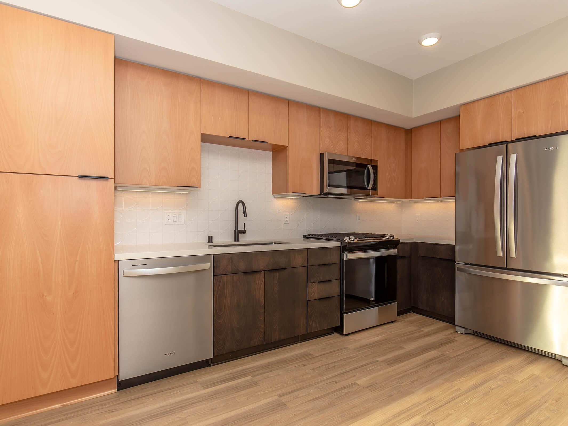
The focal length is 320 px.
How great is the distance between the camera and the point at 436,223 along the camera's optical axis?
164 inches

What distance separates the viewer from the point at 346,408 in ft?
6.29

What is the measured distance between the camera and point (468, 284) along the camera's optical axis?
10.0 feet

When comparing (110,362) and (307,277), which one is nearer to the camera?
(110,362)

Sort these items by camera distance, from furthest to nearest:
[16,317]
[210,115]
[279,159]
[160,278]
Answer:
[279,159] > [210,115] > [160,278] > [16,317]

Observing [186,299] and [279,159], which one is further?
[279,159]

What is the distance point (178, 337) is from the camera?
2.27m

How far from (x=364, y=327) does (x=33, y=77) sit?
3259 mm

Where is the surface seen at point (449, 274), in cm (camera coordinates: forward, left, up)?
(342, -179, -66)

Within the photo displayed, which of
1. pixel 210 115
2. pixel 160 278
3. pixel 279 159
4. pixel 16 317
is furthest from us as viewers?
pixel 279 159

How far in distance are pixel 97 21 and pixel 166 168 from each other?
39.0 inches

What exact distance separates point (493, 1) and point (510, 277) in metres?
2.18

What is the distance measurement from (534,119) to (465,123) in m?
0.61

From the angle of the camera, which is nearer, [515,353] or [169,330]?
[169,330]

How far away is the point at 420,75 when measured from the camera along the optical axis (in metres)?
3.55

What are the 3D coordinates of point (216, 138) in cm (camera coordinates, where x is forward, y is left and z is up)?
(280, 58, 65)

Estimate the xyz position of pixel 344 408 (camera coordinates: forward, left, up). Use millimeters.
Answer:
(1917, -366, -1173)

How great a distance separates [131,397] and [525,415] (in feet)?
7.77

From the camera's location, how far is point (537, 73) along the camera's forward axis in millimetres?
2636

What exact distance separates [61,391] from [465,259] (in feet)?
11.0

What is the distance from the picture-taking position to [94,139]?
6.54 feet

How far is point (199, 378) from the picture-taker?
229 cm

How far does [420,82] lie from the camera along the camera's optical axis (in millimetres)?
3604
